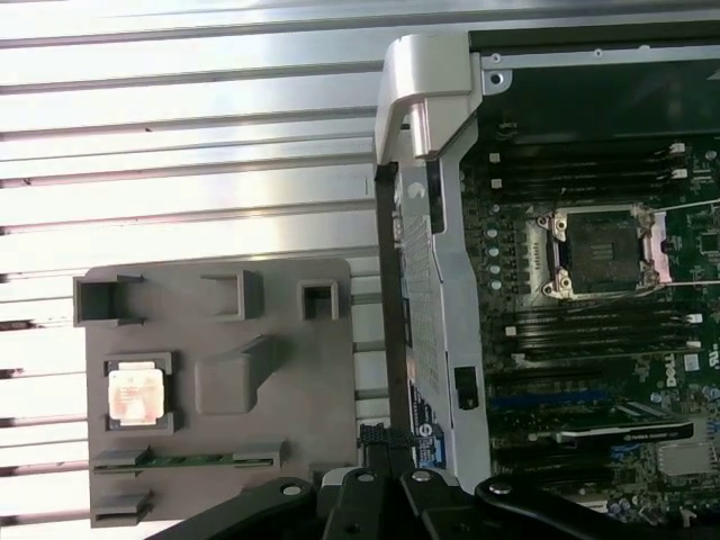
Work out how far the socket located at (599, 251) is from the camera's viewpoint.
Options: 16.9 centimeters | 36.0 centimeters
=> 36.0 centimeters
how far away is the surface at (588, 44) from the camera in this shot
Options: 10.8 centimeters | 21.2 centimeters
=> 21.2 centimeters
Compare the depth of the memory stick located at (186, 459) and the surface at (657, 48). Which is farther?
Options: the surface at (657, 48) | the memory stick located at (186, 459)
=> the memory stick located at (186, 459)
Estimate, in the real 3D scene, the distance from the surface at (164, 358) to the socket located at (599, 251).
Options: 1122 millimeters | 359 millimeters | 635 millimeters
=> 359 millimeters
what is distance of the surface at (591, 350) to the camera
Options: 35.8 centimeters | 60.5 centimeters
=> 35.8 centimeters
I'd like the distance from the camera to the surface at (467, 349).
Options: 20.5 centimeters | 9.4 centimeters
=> 20.5 centimeters
